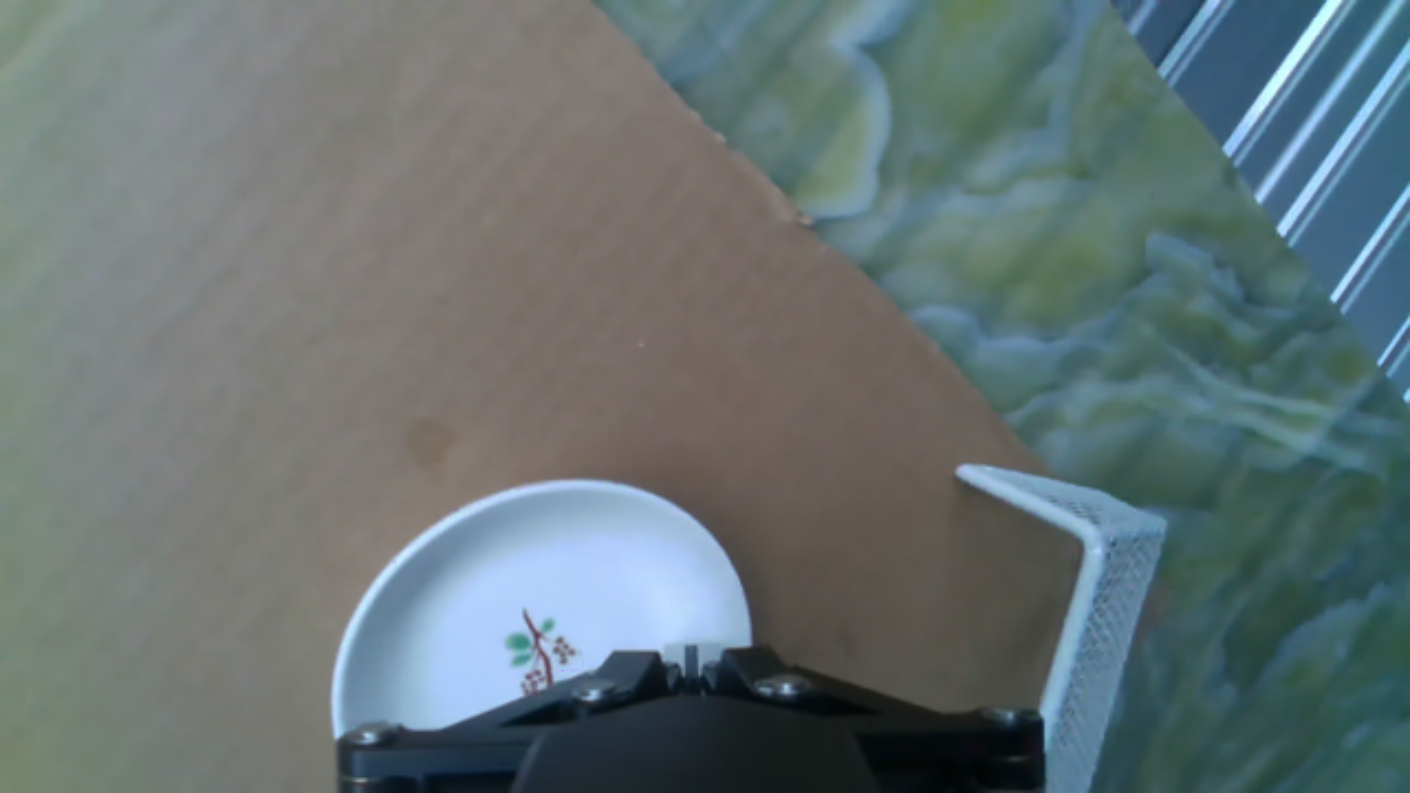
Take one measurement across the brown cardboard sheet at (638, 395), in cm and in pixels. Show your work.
Physical size ≈ 23.6 cm
Edge pixels: (20, 395), (979, 395)
Size in the image = 979 - 20 = 959 px
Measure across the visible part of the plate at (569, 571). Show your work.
Physical size ≈ 8.3 cm
Edge pixels: (340, 645), (716, 543)
Size in the image = sqrt((716 - 340)^2 + (645 - 543)^2) = 390 px
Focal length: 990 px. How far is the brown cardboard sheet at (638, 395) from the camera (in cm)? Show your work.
Depth = focal length * physical size / size in the image = 990 * 23.6 / 959 = 24.4 cm
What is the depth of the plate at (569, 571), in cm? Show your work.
Depth = focal length * physical size / size in the image = 990 * 8.3 / 390 = 21.1 cm
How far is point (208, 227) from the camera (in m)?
0.207
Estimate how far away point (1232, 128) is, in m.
0.315
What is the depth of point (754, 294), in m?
0.258
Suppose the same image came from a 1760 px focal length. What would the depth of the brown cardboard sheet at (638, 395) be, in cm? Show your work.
Depth = focal length * physical size / size in the image = 1760 * 23.6 / 959 = 43.3 cm
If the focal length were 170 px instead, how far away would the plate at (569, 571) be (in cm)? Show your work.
Depth = focal length * physical size / size in the image = 170 * 8.3 / 390 = 3.6 cm
